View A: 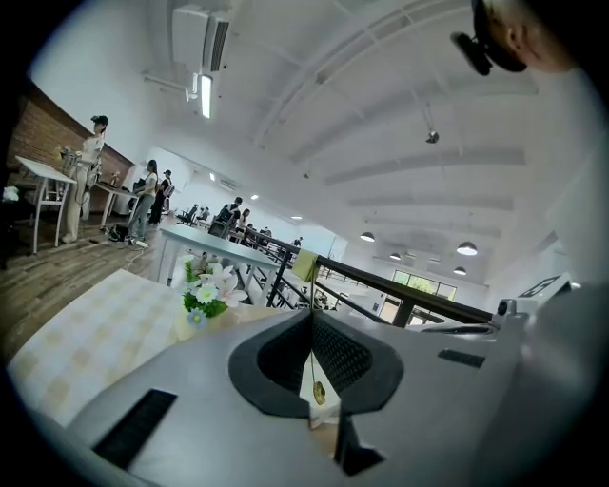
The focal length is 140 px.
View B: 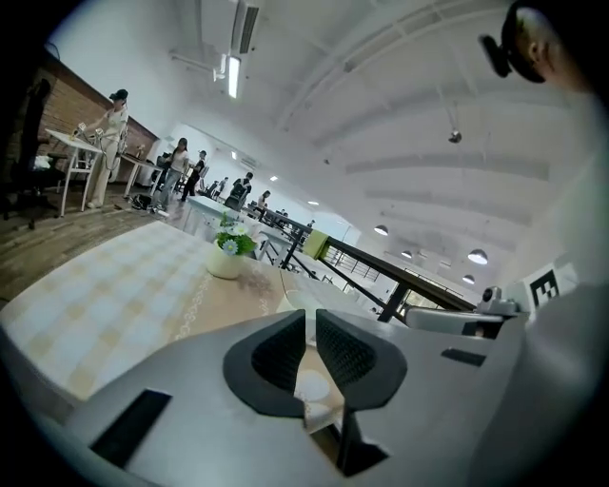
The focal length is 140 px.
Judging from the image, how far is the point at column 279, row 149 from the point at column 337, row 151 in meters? 1.68 m.
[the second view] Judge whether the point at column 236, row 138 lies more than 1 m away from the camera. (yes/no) Yes.
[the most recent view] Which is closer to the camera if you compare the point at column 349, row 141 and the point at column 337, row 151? The point at column 349, row 141.
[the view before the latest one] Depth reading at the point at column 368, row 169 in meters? 3.32 m.
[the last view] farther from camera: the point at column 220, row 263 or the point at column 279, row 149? The point at column 279, row 149.
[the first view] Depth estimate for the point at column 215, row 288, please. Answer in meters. 0.21 m.
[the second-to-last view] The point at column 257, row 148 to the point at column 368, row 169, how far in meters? 3.14 m.
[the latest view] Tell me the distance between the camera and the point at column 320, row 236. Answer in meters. 1.38 m.
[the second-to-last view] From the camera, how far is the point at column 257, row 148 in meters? 3.57 m.
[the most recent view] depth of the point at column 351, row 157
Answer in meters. 3.70 m.
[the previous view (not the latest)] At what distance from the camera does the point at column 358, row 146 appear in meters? 2.74 m.
